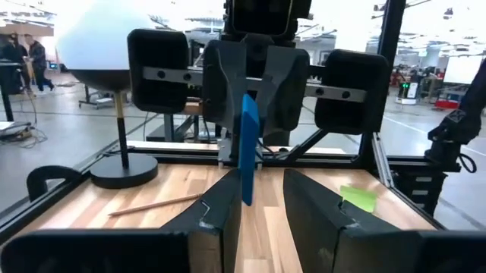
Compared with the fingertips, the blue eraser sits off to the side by 0.007 meters to the left.
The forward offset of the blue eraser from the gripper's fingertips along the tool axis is 0.012 meters.
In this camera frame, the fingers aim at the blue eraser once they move up.
